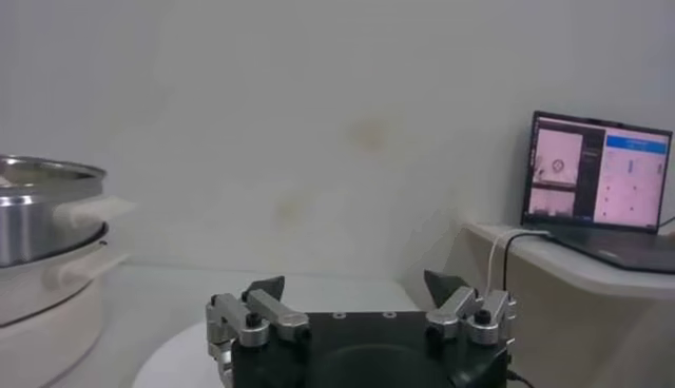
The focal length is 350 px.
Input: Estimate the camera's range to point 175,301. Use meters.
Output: Approximately 0.58 meters.
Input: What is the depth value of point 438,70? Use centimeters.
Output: Approximately 74 centimeters.
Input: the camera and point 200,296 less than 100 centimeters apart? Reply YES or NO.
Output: YES.
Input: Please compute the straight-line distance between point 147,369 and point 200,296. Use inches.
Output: Approximately 9 inches.
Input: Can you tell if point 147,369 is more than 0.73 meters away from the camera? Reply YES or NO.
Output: NO.
